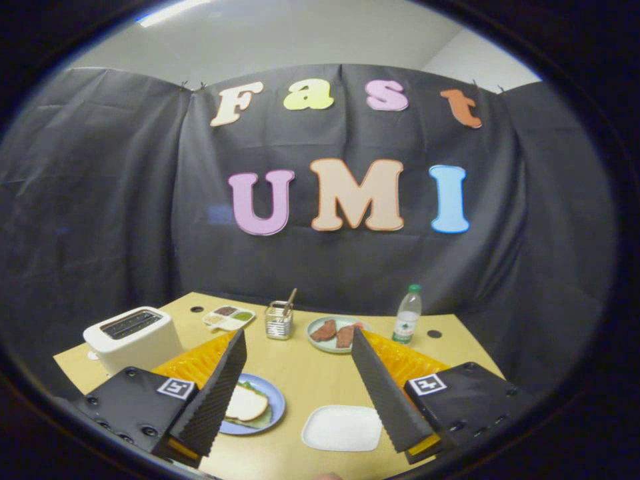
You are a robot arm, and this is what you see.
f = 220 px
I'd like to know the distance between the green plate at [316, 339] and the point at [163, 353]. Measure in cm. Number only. 42.8
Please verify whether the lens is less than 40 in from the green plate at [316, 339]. yes
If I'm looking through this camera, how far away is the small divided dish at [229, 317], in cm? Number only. 66.6
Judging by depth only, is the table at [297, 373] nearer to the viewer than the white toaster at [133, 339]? no
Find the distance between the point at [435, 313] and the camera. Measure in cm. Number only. 78.1
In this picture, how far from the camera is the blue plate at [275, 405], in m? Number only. 0.305
